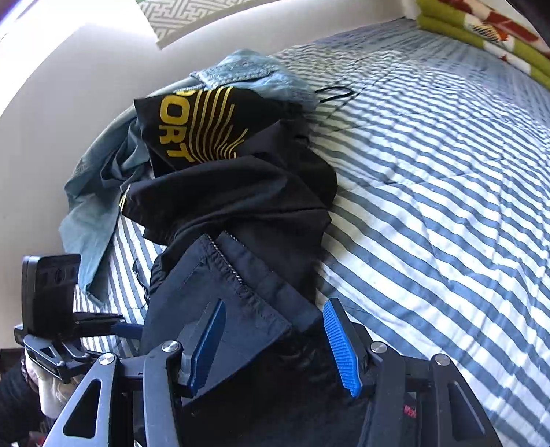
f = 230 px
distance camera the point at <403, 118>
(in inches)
Around 9.6 inches
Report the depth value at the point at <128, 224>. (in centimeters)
Around 31.1 centimeters
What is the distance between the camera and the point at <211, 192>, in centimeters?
Around 17.3 centimeters
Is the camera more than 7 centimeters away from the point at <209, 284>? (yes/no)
Yes
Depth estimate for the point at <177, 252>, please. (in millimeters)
Around 169 millimeters
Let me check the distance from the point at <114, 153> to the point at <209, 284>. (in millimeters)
Around 353 millimeters
